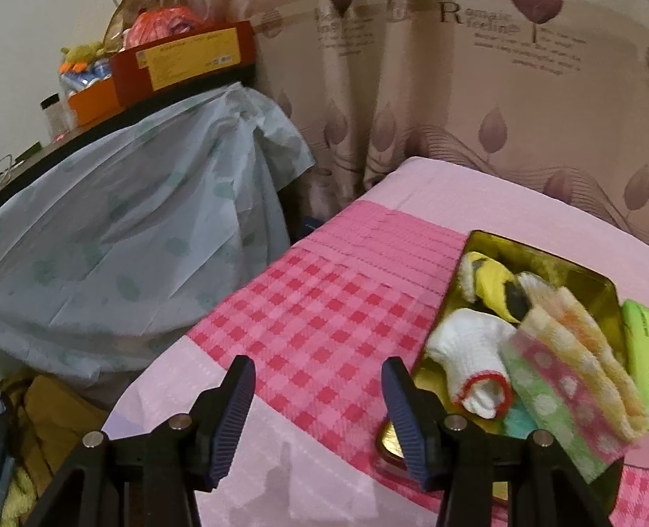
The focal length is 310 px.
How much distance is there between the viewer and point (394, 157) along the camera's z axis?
538 millimetres

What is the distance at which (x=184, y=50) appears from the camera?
0.497 metres

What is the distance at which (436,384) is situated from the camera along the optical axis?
0.212 m

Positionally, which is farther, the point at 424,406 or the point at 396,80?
the point at 396,80

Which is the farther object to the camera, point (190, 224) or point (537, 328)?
point (190, 224)

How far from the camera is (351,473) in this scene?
0.171 m

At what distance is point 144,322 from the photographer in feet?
1.973

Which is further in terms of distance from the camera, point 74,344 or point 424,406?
point 74,344

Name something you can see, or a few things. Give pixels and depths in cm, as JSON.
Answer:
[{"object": "gold tin", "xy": [544, 254], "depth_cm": 25.0}, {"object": "white sock", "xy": [468, 360], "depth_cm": 18.3}, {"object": "sheet-covered shelf", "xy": [111, 244], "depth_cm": 53.8}]

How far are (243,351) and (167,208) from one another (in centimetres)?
49.5

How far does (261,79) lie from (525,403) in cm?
83.7

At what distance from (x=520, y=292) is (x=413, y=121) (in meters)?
0.420

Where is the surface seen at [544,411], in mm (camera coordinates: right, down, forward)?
(142, 92, 143)

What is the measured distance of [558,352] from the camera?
5.40 inches

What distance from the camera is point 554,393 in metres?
0.143

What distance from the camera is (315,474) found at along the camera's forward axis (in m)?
0.173

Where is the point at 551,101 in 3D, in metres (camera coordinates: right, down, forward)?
(0.361, -0.262, 0.340)

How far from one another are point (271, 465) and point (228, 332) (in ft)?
0.433
